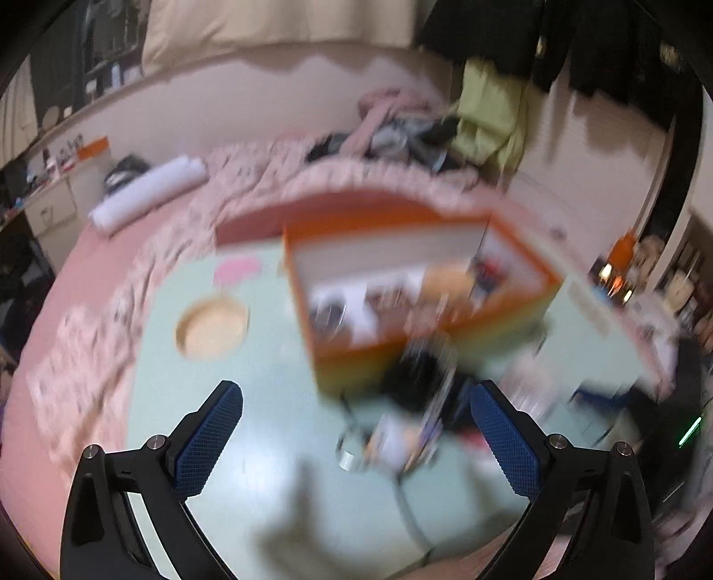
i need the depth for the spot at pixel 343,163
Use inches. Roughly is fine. 23
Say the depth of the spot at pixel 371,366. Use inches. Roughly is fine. 7
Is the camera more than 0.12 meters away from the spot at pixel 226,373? Yes
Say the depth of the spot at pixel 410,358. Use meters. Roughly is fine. 0.17
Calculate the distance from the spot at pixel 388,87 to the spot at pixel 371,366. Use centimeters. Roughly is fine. 135
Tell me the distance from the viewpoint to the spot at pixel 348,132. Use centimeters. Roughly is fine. 102
